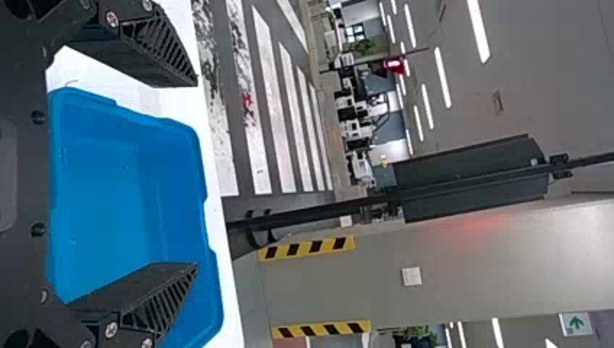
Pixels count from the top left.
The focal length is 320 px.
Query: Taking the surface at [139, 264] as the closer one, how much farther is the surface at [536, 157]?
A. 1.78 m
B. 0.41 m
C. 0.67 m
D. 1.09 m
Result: D
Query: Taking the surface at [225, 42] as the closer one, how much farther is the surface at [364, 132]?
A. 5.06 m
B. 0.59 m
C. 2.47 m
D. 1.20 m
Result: A
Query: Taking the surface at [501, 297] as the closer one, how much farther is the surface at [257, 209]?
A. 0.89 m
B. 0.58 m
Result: B
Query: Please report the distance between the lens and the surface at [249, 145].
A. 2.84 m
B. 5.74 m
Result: A
